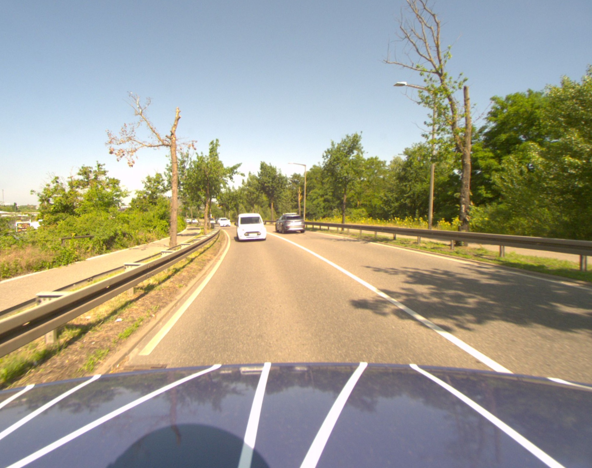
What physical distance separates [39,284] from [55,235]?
26.0 feet

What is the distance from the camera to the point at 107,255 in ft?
34.9

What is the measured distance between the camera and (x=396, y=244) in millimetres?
13950

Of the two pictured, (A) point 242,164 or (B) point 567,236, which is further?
(A) point 242,164

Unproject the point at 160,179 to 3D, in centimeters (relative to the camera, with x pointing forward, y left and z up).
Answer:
(2952, 1495, 597)

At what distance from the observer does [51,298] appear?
17.4ft

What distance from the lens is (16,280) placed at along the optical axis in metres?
6.30

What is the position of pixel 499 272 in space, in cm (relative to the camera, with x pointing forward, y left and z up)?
(772, -502, -94)

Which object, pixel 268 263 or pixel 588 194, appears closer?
pixel 268 263

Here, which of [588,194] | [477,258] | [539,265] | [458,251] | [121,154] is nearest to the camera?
[539,265]

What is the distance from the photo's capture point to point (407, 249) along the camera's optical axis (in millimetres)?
12198

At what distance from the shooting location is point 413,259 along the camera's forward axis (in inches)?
407

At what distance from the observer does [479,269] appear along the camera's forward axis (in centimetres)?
831

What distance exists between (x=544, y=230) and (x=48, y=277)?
69.5 feet

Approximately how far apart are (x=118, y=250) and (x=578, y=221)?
1817 centimetres

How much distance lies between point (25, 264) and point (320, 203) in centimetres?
4713

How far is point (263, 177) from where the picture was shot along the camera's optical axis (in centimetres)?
4210

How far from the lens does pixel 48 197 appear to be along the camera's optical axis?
13905 millimetres

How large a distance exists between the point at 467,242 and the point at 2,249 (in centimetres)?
1359

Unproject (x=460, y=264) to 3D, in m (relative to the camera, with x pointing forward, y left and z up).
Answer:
(9.10, -4.85, -0.87)

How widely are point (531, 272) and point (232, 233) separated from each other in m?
23.6

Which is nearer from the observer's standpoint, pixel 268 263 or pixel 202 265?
pixel 202 265

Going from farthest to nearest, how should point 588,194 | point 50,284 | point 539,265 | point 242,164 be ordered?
point 242,164
point 588,194
point 539,265
point 50,284
